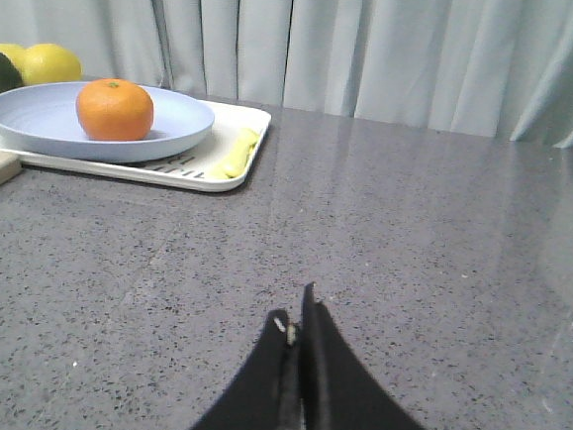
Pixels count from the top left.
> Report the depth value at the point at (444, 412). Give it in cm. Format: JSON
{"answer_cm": 24.7}
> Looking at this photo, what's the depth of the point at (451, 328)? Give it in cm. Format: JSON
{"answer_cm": 30.8}
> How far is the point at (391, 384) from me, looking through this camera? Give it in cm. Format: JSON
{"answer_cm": 25.9}
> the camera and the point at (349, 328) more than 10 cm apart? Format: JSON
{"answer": true}
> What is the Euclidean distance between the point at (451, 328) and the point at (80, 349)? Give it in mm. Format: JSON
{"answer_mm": 218}
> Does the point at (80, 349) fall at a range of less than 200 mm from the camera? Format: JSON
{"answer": false}
